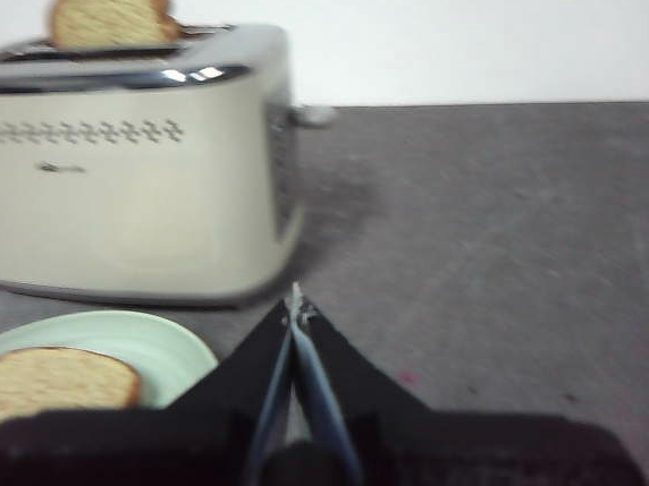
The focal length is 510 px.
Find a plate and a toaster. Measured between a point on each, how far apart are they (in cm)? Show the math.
Plate: pixel (167, 351), depth ≈ 32.8 cm
Toaster: pixel (117, 193), depth ≈ 33.0 cm
Gap across the image ≈ 10.7 cm
Depth gap = 33.0 - 32.8 = 0.2 cm
Straight-line distance = √(gap across the image² + depth gap²) = √(10.7² + 0.2²) = 10.7 cm
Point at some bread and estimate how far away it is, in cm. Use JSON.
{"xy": [26, 390], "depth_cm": 29.4}
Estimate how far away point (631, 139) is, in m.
0.586
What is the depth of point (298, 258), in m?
0.431
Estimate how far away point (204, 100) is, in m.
0.294
